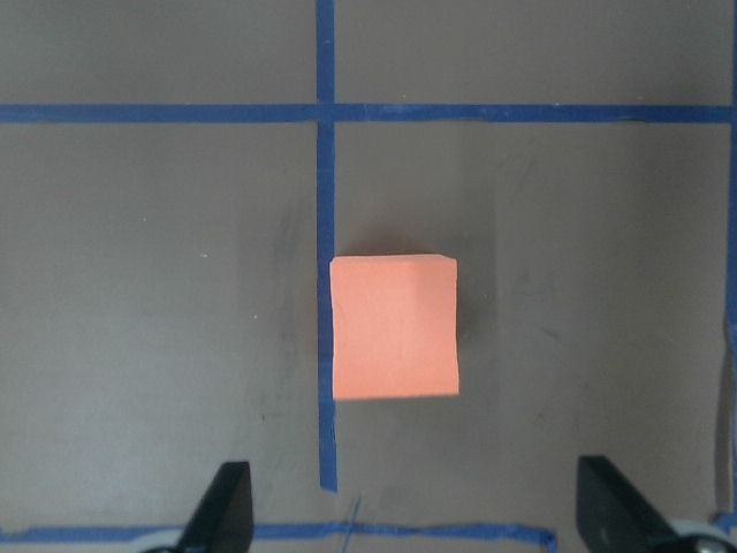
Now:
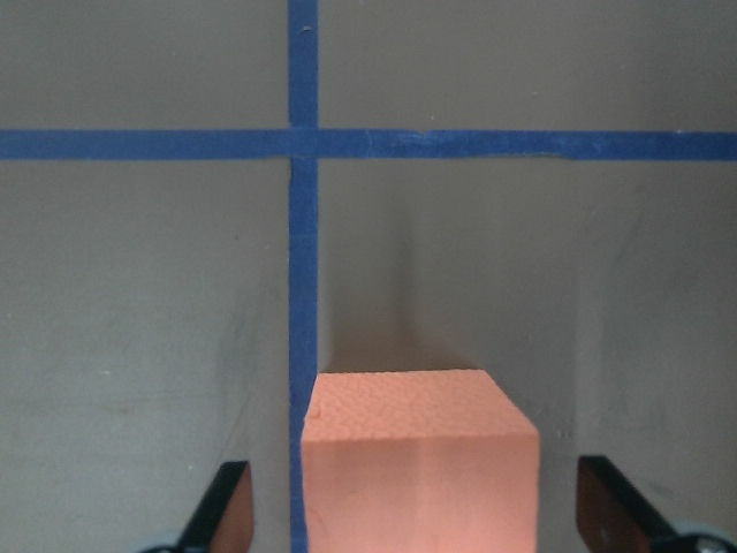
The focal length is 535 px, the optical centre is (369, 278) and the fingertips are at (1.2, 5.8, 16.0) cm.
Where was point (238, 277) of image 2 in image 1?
[286, 196]
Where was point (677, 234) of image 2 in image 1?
[556, 168]
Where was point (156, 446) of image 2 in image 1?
[234, 303]
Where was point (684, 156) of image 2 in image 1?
[559, 119]
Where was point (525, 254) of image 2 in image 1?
[462, 181]
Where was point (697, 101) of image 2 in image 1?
[568, 85]
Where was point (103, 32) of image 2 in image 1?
[203, 43]
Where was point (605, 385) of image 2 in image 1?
[513, 265]
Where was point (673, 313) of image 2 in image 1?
[554, 219]
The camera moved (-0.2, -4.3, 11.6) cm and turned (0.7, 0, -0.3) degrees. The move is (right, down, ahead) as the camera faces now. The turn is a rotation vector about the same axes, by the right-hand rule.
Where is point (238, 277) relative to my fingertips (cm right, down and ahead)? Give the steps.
Same point in image 1: (286, 196)
Lens distortion: small
Without the rotation = (286, 196) rotated by (-0.7, 0, 0.3) degrees = (287, 202)
Parallax in y = 202 - 277 = -75 px
Pixels from centre = 202 - 278 = -76 px
Depth = (focal length × move down - pixels from centre × move ahead) / parallax = (535 × (-4.3) - (-76) × 11.6) / (-75) = (-2300.5 - (-881.6)) / (-75) = -1418.9 / (-75) = 18.9 cm
Right of the camera = (x - centre x) × depth / focal length = (238 - 369) × 18.9 / 535 = -4.6 cm
Down from the camera = (y - centre y) × depth / focal length = (277 - 278) × 18.9 / 535 = 0.0 cm
Offset = (right, down, depth) - fingertips = (-4.6, 0.0, 18.9) - (1.2, 5.8, 16.0) = (-5.8, -5.8, 2.9) cm
Is that point where the fingertips would close? no
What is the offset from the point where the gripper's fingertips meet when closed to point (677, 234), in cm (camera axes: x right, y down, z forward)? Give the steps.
Same point in image 1: (556, 168)
Lens distortion: small
Without the rotation = (556, 168) rotated by (-0.7, 0, 0.3) degrees = (556, 176)
Parallax in x = 556 - 677 = -121 px
Pixels from centre = 556 - 369 = 187 px
Depth = (focal length × move right - pixels from centre × move ahead) / parallax = (535 × (-0.2) - 187 × 11.6) / (-121) = (-107 - 2169.2) / (-121) = -2276.2 / (-121) = 18.8 cm
Right of the camera = (x - centre x) × depth / focal length = (677 - 369) × 18.8 / 535 = 10.8 cm
Down from the camera = (y - centre y) × depth / focal length = (234 - 278) × 18.8 / 535 = -1.5 cm
Offset = (right, down, depth) - fingertips = (10.8, -1.5, 18.8) - (1.2, 5.8, 16.0) = (9.6, -7.3, 2.8) cm
Is that point where the fingertips would close? no
